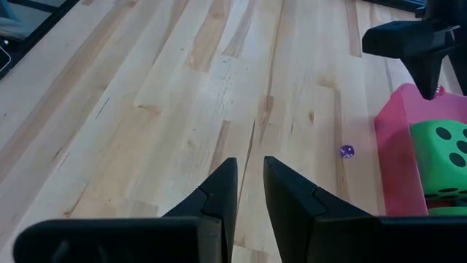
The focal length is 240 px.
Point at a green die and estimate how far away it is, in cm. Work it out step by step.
Location: (438, 135)
Edges: (438, 120), (438, 199)
Span in pixels = 199 - 120 = 79 px
True span ~ 8.9 cm
Depth = focal length * true span / span in pixels = 240 * 8.9 / 79 = 27.0 cm
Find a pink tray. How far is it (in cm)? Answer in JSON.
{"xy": [392, 134], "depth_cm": 30.0}
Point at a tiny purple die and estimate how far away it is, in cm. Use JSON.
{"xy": [347, 152], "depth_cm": 32.6}
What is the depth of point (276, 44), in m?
0.435
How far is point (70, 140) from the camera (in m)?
0.297
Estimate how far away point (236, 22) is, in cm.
45.5
